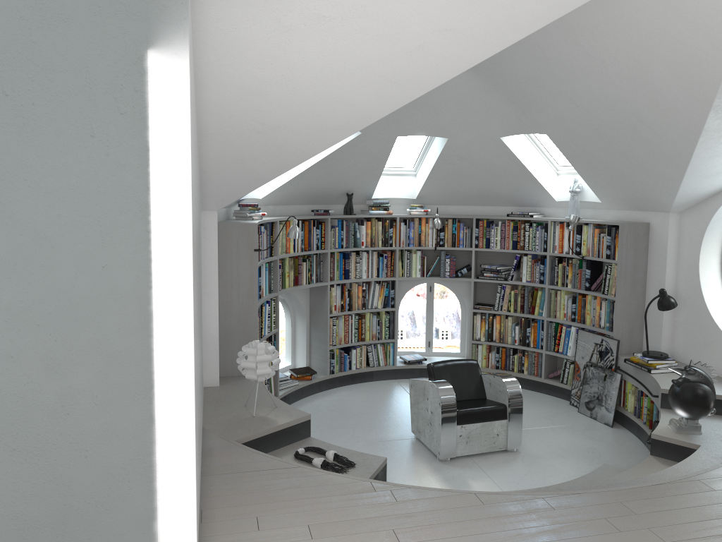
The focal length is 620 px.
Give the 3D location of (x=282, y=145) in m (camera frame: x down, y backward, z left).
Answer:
(-0.70, -4.13, 0.52)

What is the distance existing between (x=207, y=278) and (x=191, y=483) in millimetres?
2665

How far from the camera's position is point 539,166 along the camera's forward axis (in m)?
7.05

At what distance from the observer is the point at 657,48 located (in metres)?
3.88

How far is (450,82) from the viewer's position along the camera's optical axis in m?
5.97

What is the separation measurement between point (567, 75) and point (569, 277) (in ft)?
9.42

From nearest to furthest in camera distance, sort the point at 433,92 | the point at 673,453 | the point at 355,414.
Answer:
1. the point at 673,453
2. the point at 433,92
3. the point at 355,414

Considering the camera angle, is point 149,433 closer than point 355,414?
Yes

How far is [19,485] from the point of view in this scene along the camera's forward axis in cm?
251

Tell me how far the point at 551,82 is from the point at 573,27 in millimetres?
924

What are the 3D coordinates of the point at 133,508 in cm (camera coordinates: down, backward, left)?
(108, -263, 96)

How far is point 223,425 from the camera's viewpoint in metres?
4.40

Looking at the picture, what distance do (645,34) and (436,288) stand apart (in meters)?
30.4

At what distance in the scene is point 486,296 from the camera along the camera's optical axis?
26.1ft

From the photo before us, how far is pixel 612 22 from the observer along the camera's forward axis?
3900 millimetres

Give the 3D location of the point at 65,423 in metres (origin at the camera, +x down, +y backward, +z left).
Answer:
(0.69, -2.53, 1.19)

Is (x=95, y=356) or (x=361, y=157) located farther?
(x=361, y=157)

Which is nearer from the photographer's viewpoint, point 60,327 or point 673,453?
point 60,327

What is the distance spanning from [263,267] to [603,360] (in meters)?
3.66

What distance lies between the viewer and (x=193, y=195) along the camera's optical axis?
282cm

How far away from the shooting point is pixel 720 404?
521 cm

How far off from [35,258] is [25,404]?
587mm

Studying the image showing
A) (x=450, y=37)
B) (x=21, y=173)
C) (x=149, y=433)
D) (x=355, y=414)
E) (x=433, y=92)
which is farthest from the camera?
(x=355, y=414)
